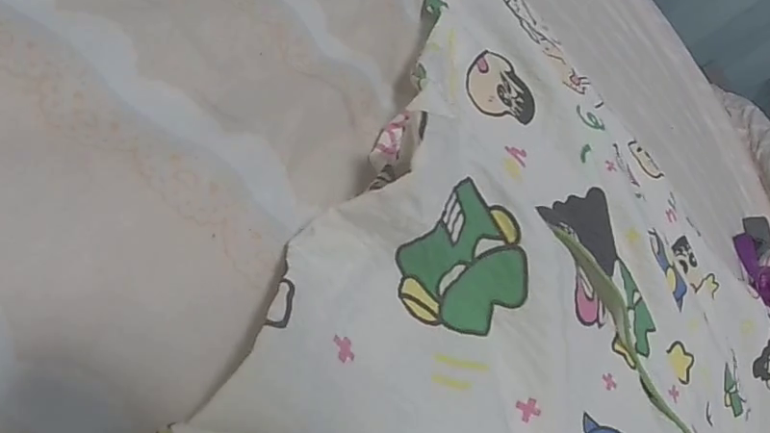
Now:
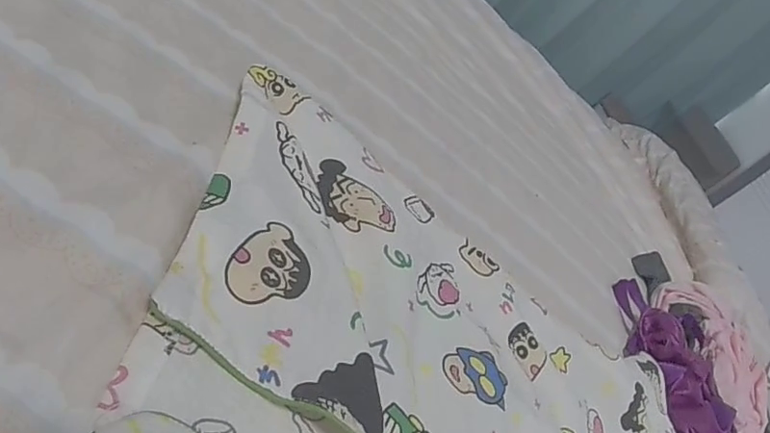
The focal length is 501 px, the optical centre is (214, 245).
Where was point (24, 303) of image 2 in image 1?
[239, 69]
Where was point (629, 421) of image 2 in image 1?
[760, 368]
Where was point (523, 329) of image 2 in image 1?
[684, 243]
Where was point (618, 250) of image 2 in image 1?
[732, 206]
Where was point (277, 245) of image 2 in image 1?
[503, 72]
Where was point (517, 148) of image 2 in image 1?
[650, 78]
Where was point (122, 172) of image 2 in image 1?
out of view
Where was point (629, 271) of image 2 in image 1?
[743, 229]
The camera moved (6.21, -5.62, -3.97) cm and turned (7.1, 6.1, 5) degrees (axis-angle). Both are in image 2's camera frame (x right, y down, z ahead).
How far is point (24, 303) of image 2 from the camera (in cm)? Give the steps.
Same point in image 1: (239, 69)
Lens distortion: small
Without the rotation = (239, 69) rotated by (-7.1, -6.1, -5) degrees = (173, 137)
Disparity in y = 137 - 303 = -166 px
Pixels from centre = 137 - 245 = -108 px
Depth = (focal length * move down - pixels from centre * move ahead) / disparity = (501 * (-5.62) - (-108) * (-3.97)) / (-166) = (-2815.62 - 428.76) / (-166) = -3244.38 / (-166) = 19.5 cm
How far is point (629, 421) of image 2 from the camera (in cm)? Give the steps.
Same point in image 1: (760, 368)
Lens distortion: too large to triangulate
Depth: about 34.5 cm
